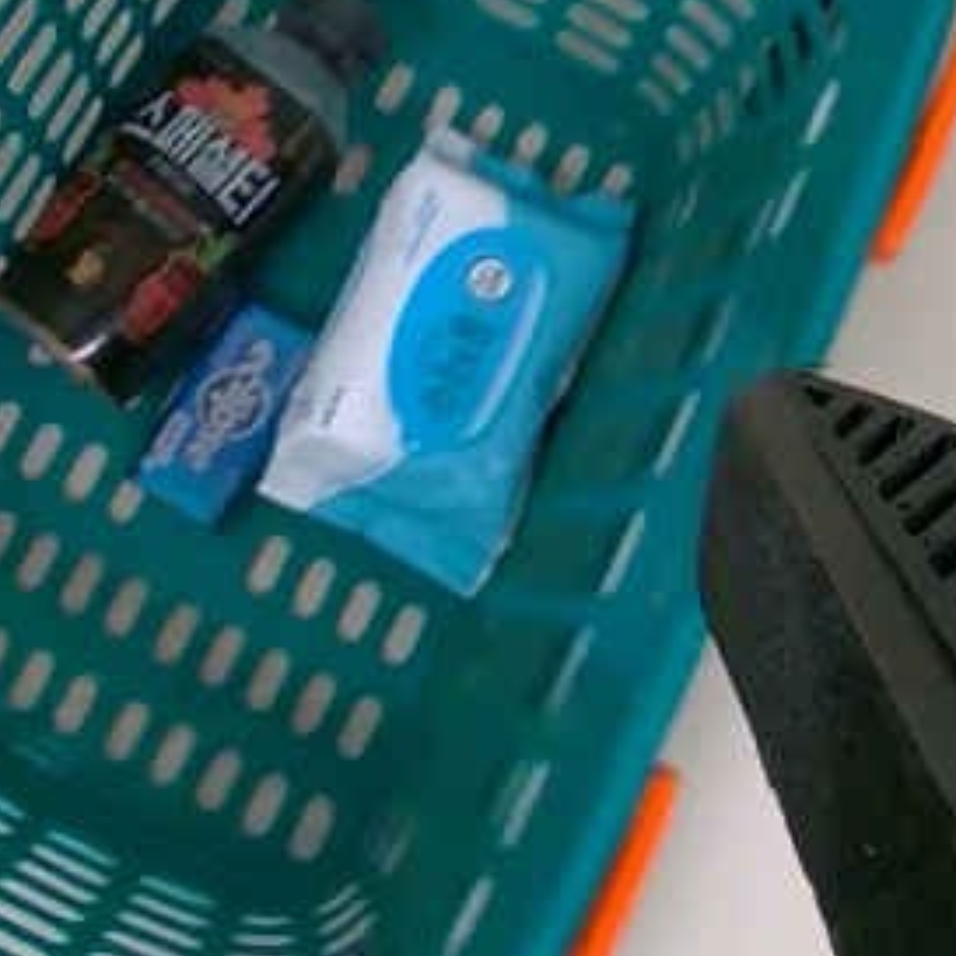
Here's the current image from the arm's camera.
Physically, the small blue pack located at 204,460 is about 7.5 centimeters in length.
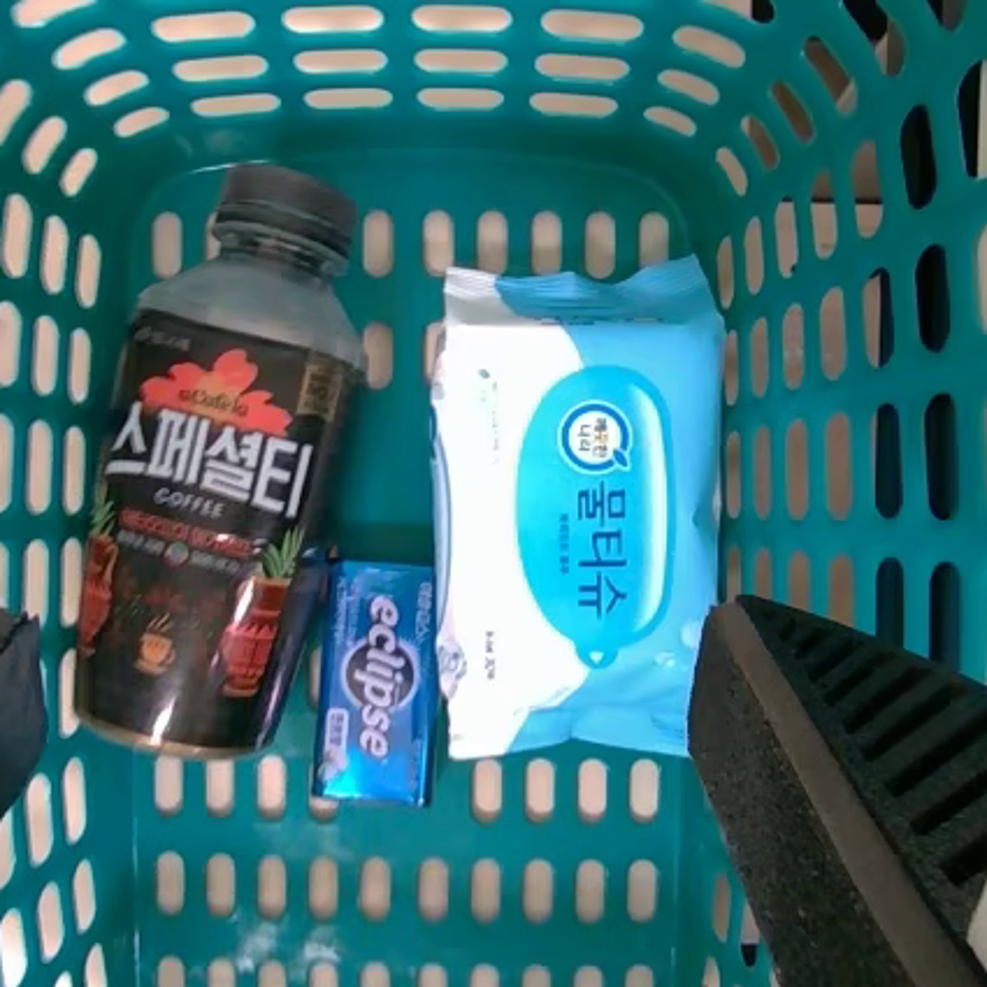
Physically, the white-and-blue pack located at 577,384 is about 14.3 centimeters in length.
